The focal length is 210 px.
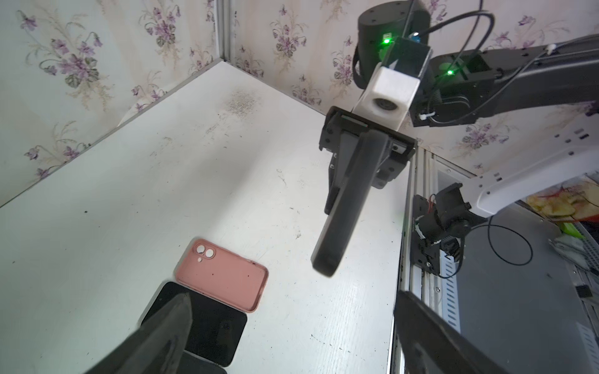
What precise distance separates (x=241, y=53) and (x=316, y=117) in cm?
36.4

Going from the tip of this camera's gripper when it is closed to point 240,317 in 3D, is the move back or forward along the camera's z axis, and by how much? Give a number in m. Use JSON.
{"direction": "forward", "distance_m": 0.256}

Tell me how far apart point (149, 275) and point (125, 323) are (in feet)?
0.213

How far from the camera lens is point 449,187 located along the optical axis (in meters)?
0.459

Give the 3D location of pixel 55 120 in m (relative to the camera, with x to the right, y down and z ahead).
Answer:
(-0.458, -0.115, 0.401)

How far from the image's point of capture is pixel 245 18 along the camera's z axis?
2.212 ft

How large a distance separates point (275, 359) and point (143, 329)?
34.3 cm

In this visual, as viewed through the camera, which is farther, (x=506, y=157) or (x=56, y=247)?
(x=506, y=157)

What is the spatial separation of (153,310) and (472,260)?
0.706 metres

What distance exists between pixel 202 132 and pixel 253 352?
458 mm

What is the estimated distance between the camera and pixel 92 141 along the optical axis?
1.543 ft

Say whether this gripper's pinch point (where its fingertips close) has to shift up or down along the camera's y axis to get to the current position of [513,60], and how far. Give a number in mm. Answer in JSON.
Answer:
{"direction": "up", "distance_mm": 179}

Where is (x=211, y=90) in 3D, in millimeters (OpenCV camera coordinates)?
(-250, -261, 626)

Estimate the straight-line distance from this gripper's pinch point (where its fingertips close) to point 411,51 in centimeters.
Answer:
17.4

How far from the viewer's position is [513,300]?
50.5 centimetres

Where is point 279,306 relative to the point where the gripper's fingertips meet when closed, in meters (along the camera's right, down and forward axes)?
(-0.027, 0.154, 0.284)

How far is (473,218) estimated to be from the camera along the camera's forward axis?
420mm

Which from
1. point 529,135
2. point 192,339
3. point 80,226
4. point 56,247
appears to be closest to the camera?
point 192,339

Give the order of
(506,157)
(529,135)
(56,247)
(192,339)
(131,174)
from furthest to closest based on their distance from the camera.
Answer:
(506,157) > (529,135) > (131,174) > (56,247) > (192,339)

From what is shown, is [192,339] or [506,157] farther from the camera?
[506,157]

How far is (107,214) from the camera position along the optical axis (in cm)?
38.5

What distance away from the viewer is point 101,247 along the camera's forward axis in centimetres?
35.7

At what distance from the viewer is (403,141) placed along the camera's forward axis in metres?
0.225

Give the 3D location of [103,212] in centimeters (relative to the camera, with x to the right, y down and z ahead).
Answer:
(-35.2, 4.8, 38.6)

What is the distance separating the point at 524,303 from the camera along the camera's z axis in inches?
20.02

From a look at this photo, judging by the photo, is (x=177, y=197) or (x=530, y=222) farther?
(x=530, y=222)

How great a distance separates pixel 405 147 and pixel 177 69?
2.190ft
